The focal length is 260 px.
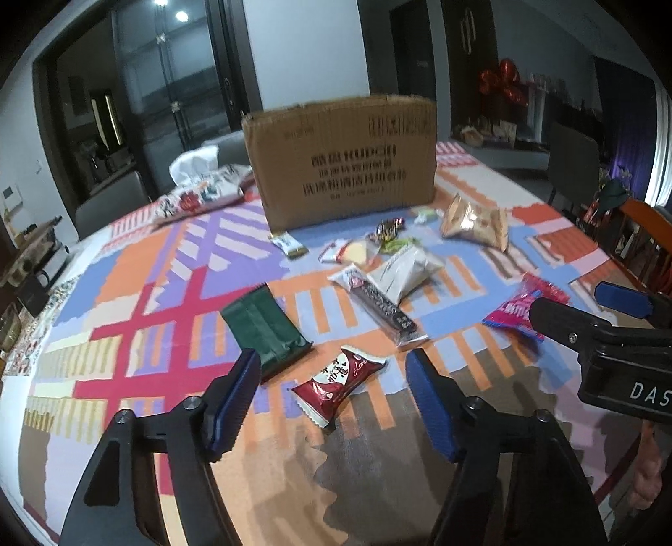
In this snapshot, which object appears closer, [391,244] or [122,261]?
[391,244]

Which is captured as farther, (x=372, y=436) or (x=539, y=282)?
(x=539, y=282)

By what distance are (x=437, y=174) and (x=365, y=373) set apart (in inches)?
16.35

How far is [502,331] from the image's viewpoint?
18.2 cm

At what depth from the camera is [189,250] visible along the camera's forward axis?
342 mm

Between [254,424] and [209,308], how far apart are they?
0.136 metres

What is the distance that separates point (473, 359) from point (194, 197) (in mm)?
488

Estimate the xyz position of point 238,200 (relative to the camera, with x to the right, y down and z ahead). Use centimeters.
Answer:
(-17.9, -16.1, 44.5)

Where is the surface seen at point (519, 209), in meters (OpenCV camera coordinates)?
(0.297, -0.121, 0.320)

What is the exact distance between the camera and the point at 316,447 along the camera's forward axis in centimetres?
14.2

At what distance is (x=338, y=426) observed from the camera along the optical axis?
0.496 feet

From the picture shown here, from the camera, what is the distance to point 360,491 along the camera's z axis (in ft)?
0.384

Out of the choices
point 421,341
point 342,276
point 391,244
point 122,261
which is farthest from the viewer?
point 122,261

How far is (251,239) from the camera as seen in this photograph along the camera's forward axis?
0.335 metres

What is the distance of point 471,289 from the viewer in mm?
219

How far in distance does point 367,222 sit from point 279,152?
0.141 m

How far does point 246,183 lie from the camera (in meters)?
0.491
